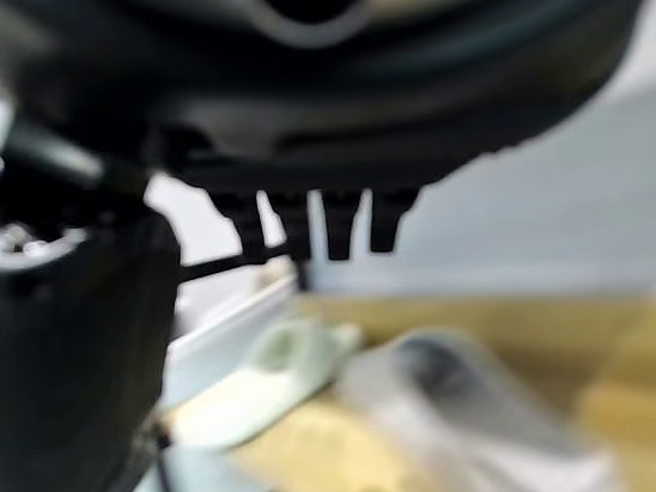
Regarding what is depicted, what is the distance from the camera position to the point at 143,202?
76 millimetres

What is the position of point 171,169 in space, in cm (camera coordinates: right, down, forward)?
(-2.8, -1.4, 6.5)

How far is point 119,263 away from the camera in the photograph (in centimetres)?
6.9

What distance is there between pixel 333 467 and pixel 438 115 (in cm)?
29.5

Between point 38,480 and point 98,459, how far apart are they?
1.1cm

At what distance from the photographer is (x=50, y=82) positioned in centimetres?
4.8

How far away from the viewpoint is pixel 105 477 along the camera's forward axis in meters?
0.08

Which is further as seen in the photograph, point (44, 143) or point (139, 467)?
point (139, 467)

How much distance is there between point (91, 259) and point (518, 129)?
0.246ft

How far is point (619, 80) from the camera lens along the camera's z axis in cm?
28.9

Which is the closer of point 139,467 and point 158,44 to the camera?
point 158,44

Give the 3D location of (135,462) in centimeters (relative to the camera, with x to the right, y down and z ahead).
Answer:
(-5.0, 5.6, 9.1)

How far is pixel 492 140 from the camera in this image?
0.06m

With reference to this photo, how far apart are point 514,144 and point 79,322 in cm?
8.2

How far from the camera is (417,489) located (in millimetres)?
233

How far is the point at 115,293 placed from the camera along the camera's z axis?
0.228 ft

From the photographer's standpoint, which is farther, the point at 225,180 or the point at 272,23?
the point at 225,180

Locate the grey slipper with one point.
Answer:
(481, 423)
